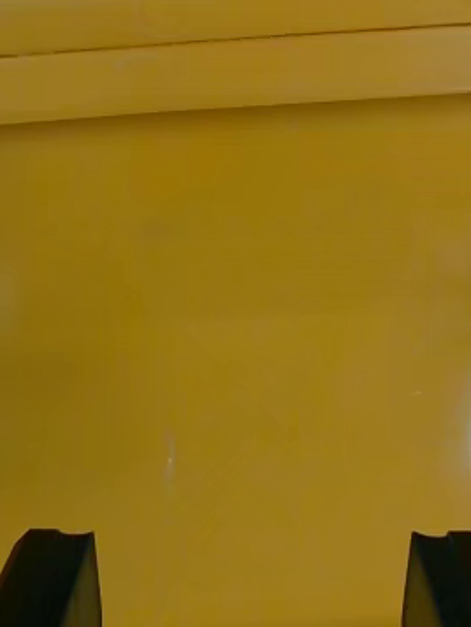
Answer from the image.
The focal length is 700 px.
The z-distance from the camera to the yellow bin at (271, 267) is 9.5 in.
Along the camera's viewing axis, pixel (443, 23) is 5.7 in out.
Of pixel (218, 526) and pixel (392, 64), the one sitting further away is pixel (218, 526).
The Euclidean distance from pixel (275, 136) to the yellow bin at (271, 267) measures 1.8 in.
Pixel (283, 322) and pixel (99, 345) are 2.6 in apart.
